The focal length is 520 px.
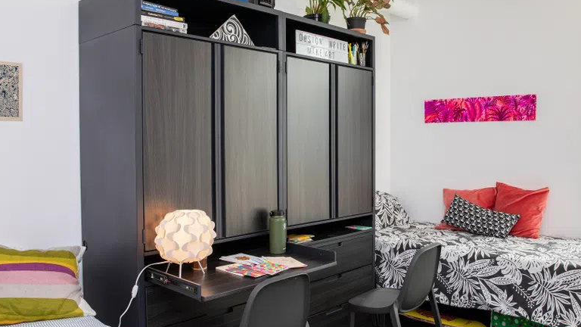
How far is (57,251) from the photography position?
2430 millimetres

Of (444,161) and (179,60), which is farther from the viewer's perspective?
(444,161)

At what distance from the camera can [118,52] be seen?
2452 mm

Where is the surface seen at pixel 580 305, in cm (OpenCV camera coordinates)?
(178, 87, 319)

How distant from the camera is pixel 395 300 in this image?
272 cm

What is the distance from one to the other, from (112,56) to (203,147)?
24.9 inches

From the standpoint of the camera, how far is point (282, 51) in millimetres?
3099

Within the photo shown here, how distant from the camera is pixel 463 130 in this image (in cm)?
475

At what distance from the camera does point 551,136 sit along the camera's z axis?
4252 mm

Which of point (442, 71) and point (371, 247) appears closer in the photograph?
point (371, 247)

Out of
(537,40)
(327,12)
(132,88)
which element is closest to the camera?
(132,88)

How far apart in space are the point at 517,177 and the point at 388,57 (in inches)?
66.9

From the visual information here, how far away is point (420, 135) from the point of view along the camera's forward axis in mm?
5025

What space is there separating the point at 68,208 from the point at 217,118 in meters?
0.92

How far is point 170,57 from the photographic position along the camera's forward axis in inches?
98.8

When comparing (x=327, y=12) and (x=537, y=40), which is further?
(x=537, y=40)

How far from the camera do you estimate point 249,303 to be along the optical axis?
202 cm

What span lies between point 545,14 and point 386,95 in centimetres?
157

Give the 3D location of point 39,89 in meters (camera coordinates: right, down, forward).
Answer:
(-1.27, -0.38, 2.63)

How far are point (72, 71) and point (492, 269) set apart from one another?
9.64 ft

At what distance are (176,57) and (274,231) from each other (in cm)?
108

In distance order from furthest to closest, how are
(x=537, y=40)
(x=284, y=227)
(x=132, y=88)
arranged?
(x=537, y=40)
(x=284, y=227)
(x=132, y=88)

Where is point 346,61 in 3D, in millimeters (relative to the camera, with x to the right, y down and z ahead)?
(390, -713, 3608)
